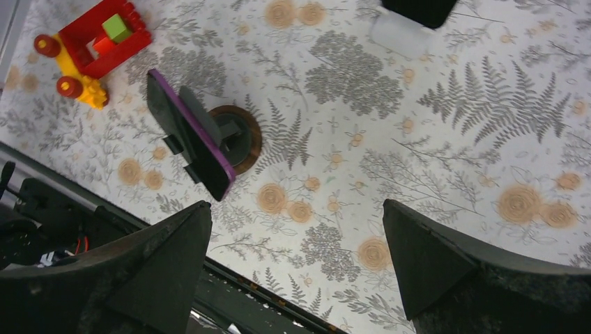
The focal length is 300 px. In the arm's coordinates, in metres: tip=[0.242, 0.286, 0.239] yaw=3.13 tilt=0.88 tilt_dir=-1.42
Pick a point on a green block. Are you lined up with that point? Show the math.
Green block: pixel (118, 31)
Spot straight below the gripper: (335, 183)
Error right in the image: about -0.281 m
Error up in the image: about 0.202 m
Image right, in the arm's axes = (cos(yaw), sin(yaw)) = (cos(3.13), sin(3.13)) = (-1.000, 0.012)
Image up, in the arm's axes = (-sin(yaw), cos(yaw)) = (-0.012, -1.000)
Move = error right * image right + error up * image up = -0.281 * (-1.000, 0.012) + 0.202 * (-0.012, -1.000) = (0.279, -0.205) m
Target = tip + move = (0.242, 0.286) + (0.279, -0.205) = (0.521, 0.081) m
Length of the move = sqrt(0.279^2 + (-0.205)^2) = 0.346 m
Lined up (within 0.02 m)? 0.346 >= 0.02, so no
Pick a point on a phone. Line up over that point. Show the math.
Phone: pixel (189, 142)
Spot straight below the gripper: (335, 183)
Error right in the image: about -0.141 m
Error up in the image: about 0.046 m
Image right, in the arm's axes = (cos(yaw), sin(yaw)) = (cos(3.13), sin(3.13)) = (-1.000, 0.012)
Image up, in the arm's axes = (-sin(yaw), cos(yaw)) = (-0.012, -1.000)
Move = error right * image right + error up * image up = -0.141 * (-1.000, 0.012) + 0.046 * (-0.012, -1.000) = (0.140, -0.048) m
Target = tip + move = (0.242, 0.286) + (0.140, -0.048) = (0.382, 0.238) m
Length of the move = sqrt(0.140^2 + (-0.048)^2) = 0.148 m
Lined up before the move (within 0.02 m)? 0.148 >= 0.02, so no
